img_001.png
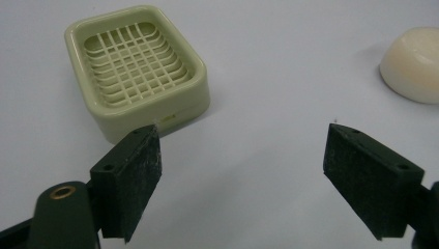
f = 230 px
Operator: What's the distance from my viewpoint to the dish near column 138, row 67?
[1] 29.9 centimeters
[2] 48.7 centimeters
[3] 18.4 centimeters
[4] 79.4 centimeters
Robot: [3] 18.4 centimeters
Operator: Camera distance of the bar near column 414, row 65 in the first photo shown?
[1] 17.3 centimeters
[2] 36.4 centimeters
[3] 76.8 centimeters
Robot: [1] 17.3 centimeters
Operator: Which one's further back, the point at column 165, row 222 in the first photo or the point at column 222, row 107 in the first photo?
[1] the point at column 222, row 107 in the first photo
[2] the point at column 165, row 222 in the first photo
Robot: [1] the point at column 222, row 107 in the first photo
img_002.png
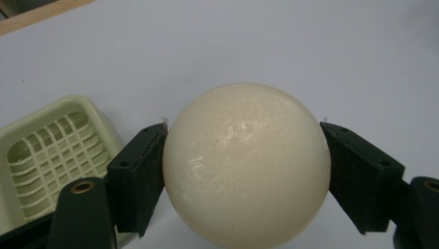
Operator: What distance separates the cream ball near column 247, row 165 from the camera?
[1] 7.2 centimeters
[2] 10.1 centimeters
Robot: [1] 7.2 centimeters
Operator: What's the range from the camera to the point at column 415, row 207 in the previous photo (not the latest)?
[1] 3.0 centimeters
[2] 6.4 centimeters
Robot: [2] 6.4 centimeters
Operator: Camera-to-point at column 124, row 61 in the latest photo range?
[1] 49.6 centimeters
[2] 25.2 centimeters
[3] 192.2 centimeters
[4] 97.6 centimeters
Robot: [2] 25.2 centimeters
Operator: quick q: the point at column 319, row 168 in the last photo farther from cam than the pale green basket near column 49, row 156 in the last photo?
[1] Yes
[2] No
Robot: [2] No
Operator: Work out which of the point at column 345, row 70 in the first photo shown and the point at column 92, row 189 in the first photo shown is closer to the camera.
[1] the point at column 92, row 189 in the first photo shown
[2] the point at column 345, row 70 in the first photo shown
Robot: [1] the point at column 92, row 189 in the first photo shown
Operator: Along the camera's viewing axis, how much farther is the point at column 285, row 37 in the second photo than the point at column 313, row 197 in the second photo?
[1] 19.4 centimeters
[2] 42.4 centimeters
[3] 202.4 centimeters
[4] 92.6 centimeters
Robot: [1] 19.4 centimeters
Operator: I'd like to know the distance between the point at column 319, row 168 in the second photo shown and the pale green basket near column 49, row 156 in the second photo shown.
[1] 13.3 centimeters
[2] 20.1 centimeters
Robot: [2] 20.1 centimeters
